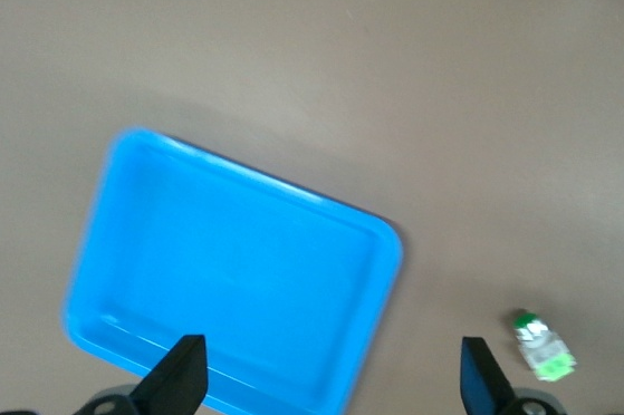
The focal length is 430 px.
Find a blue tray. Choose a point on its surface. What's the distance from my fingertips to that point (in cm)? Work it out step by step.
Where the fingertips would meet: pixel (333, 361), depth: about 16.4 cm
Blue tray: pixel (204, 245), depth: about 49.1 cm
Forward = object depth - fingertip depth = 49.1 - 16.4 = 32.7 cm
Right of the fingertips: about -16.7 cm
Down from the fingertips: about -0.8 cm
Straight-line distance = sqrt(forward^2 + right^2 + down^2) = sqrt(32.7^2 + (-16.7)^2 + (-0.8)^2) = 36.7 cm
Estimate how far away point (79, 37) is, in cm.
49.2
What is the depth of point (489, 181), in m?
0.448
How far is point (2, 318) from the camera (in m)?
0.532
